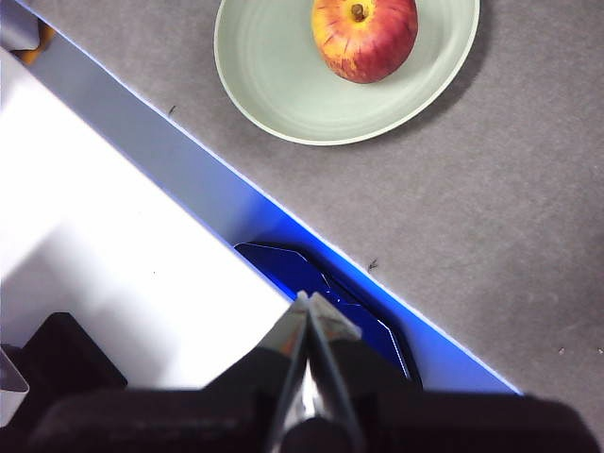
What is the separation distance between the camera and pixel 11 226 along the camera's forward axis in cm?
40.2

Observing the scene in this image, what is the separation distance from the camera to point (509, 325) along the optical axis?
0.914ft

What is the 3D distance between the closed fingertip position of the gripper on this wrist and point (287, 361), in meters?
0.04

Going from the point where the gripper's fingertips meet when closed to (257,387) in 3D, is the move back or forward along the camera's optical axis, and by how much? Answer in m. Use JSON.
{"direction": "back", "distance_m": 0.054}

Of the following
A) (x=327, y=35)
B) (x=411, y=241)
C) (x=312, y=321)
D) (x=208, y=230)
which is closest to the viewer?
(x=312, y=321)

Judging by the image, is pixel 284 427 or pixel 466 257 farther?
pixel 466 257

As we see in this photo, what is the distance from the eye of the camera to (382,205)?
315 mm

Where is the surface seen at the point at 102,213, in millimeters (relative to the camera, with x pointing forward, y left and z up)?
(378, 183, 10)

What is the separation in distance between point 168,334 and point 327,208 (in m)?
0.16

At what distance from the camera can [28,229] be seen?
1.297ft

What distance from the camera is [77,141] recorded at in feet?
1.32

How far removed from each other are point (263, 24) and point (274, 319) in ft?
0.82

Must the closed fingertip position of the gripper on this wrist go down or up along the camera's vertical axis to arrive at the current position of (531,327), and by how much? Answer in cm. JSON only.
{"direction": "down", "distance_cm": 4.0}

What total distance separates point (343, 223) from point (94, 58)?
0.966 ft

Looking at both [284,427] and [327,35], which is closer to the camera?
[284,427]

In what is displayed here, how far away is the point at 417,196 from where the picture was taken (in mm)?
309

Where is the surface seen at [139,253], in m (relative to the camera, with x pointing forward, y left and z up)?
(0.361, 0.144, -0.024)

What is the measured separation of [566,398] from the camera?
0.863 ft

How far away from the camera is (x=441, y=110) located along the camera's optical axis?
31.6 centimetres

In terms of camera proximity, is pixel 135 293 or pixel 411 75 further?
pixel 135 293

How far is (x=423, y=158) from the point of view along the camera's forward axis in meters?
0.31

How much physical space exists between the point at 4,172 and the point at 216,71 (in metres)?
0.24

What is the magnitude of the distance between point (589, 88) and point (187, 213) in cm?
31.2

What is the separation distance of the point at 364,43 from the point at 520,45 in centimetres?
12.4

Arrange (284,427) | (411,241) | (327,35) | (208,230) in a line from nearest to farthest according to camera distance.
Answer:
(284,427) → (327,35) → (411,241) → (208,230)

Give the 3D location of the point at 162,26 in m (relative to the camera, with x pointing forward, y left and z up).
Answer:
(0.396, 0.136, 0.184)

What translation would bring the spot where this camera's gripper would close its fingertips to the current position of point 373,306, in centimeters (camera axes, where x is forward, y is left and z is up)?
(90.0, -15.5, -17.2)
